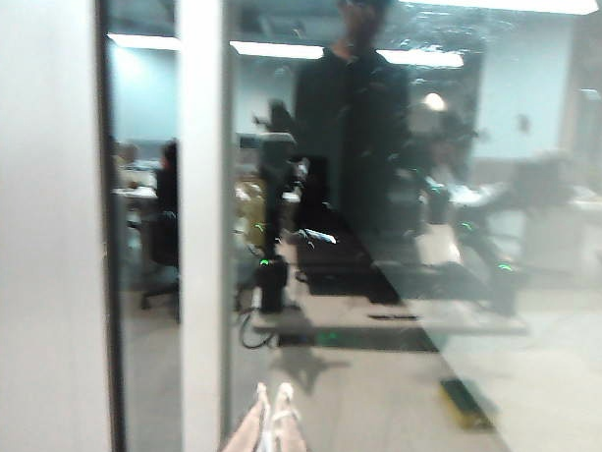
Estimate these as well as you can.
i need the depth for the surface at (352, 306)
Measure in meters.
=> 1.175 meters.
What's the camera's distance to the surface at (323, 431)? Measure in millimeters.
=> Depth: 708 millimeters.
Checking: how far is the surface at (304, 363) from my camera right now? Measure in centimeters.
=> I'd say 93.3 centimeters.
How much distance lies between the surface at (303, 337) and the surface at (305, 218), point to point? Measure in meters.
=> Looks like 0.647 meters.
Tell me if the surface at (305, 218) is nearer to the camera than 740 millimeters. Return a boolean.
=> false
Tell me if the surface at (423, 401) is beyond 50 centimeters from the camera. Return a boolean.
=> true
